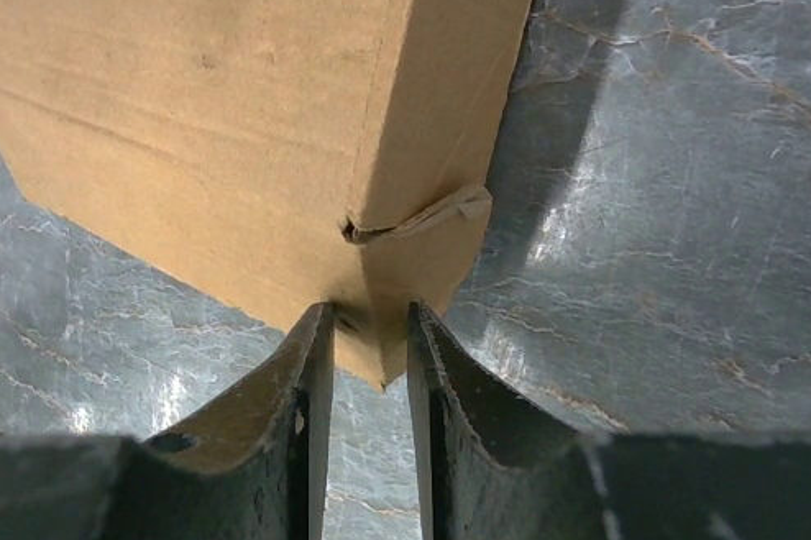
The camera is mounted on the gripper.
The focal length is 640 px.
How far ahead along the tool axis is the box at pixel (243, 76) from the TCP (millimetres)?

around 35 mm

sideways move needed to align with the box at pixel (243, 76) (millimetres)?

26 mm to the left

